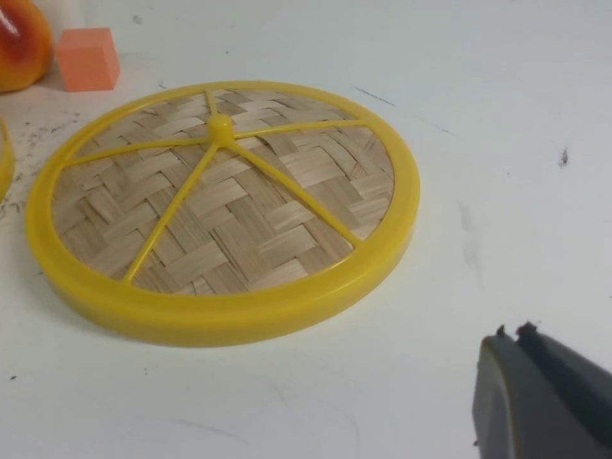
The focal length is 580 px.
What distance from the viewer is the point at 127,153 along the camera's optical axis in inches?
13.13

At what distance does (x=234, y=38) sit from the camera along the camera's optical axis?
20.44 inches

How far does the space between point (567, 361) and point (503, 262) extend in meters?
0.219

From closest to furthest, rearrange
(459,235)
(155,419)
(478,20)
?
(155,419)
(459,235)
(478,20)

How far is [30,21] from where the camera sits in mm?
431

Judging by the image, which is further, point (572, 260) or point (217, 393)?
point (572, 260)

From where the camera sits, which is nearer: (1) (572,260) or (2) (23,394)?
(2) (23,394)

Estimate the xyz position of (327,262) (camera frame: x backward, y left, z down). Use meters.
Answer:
(-0.273, -0.010, 0.016)

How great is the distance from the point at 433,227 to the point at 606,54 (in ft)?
0.853

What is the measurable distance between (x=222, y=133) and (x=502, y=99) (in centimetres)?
22.1

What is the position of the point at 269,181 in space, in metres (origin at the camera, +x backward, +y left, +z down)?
(-0.306, 0.019, -0.025)

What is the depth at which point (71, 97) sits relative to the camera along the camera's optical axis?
1.470ft

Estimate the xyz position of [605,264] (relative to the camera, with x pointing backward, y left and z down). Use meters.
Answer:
(-0.304, -0.155, 0.018)

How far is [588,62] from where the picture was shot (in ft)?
1.517

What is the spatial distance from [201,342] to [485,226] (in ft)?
0.556

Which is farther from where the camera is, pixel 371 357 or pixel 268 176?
pixel 268 176

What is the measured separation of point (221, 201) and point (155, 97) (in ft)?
0.483

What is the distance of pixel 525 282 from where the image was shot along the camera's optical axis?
0.297m

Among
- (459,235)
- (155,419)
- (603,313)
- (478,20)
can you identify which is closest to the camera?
(155,419)

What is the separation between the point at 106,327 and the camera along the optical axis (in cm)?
27.7

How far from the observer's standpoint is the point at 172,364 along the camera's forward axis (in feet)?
0.871

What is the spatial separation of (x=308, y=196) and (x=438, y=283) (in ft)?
0.264

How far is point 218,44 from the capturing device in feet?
1.676
